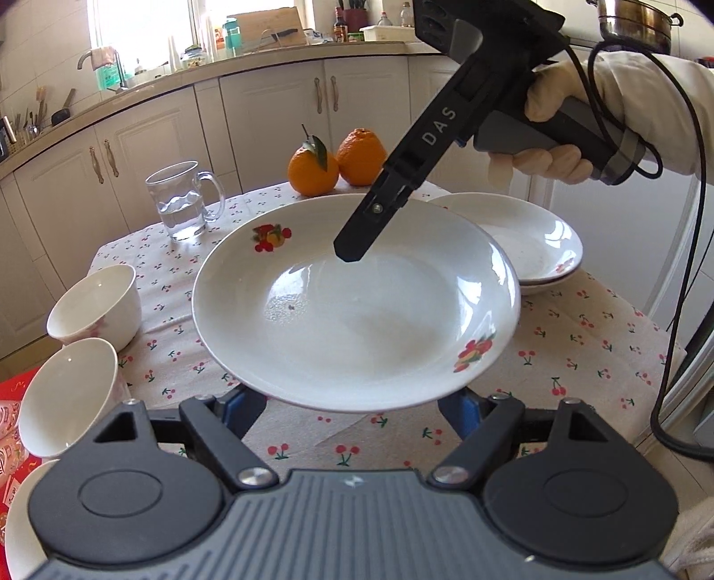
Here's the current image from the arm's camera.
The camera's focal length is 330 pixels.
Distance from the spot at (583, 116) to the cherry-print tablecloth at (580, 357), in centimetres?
17.8
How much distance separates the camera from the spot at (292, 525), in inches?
1.8
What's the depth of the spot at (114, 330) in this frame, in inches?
9.2
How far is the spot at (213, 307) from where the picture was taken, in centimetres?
16.2
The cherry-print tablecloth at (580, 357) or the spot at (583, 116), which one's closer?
spot at (583, 116)
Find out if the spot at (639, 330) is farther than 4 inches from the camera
Yes
